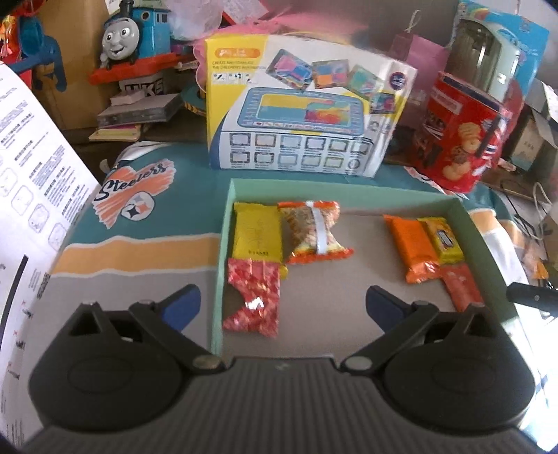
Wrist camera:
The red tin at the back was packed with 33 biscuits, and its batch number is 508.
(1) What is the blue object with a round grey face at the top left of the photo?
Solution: A toy train engine
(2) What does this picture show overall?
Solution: Black gripper fingers reach toward a shallow pale green box holding colourful packets, with a toy train, a picture-covered box and a red tin behind it.
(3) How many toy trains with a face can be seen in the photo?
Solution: There is one toy train with a face.
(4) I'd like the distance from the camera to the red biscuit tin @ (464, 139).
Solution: about 15.4in
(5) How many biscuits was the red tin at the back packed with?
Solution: 33 biscuits
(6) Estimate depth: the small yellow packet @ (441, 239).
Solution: about 13.7in
